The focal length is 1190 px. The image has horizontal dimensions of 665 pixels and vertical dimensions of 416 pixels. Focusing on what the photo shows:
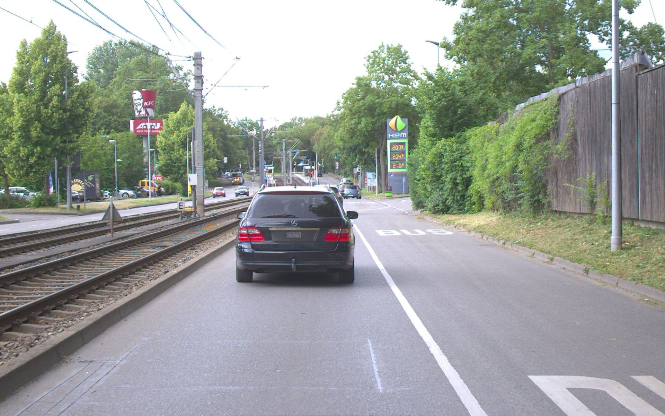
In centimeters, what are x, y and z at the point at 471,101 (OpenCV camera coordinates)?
(584, -422, 4901)

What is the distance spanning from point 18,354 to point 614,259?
12.9 m

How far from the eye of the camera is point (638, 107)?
78.0 feet

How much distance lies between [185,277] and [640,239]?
913 centimetres

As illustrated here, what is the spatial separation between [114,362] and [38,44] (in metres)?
69.2

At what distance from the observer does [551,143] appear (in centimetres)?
3143

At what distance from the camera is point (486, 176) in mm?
46448

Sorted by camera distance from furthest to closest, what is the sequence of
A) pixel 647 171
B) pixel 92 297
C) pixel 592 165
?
pixel 592 165
pixel 647 171
pixel 92 297

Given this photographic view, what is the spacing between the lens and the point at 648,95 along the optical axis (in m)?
23.0

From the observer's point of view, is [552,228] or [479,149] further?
[479,149]

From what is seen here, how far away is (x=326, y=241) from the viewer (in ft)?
54.2

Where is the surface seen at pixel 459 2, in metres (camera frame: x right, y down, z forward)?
(5.39, -8.35, 49.61)

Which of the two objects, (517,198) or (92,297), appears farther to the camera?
(517,198)

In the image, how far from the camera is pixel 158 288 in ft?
50.5

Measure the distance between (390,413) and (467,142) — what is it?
136 feet

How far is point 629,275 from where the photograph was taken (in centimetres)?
1798

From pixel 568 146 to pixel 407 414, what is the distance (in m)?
22.4

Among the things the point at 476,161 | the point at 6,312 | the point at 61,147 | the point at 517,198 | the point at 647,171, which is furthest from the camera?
the point at 61,147

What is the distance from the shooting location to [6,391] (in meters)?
8.07

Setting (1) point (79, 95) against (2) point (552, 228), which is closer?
(2) point (552, 228)

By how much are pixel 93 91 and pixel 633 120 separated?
56935 mm

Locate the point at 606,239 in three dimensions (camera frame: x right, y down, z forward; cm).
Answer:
(546, 70, 2347)

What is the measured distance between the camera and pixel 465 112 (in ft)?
164
